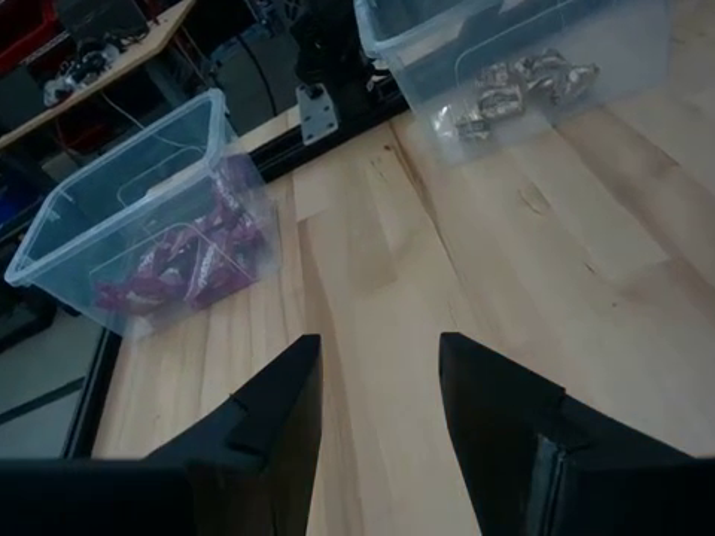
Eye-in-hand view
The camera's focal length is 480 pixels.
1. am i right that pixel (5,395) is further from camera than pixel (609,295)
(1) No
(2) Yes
2
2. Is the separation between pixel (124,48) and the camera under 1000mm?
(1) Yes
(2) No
2
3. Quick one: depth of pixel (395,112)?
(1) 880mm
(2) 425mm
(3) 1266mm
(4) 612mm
4
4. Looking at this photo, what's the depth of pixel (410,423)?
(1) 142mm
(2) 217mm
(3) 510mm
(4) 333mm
4
